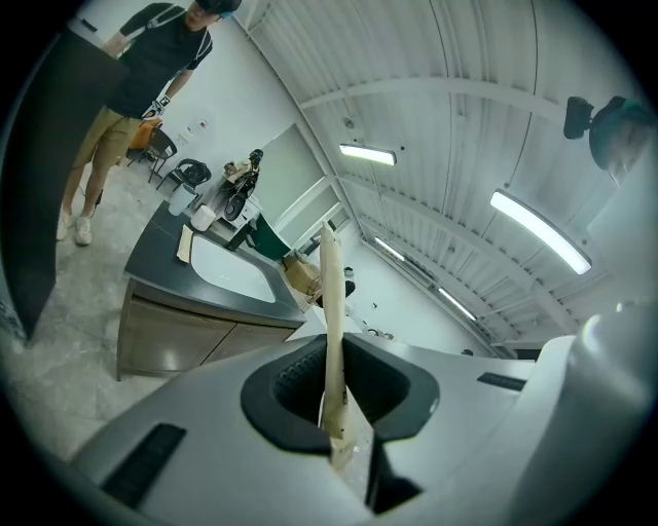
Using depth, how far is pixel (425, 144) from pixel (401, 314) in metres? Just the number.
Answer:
4.70
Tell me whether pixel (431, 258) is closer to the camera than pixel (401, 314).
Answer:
Yes.
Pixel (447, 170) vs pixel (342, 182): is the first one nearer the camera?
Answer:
Yes.
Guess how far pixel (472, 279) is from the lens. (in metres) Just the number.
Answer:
2.57
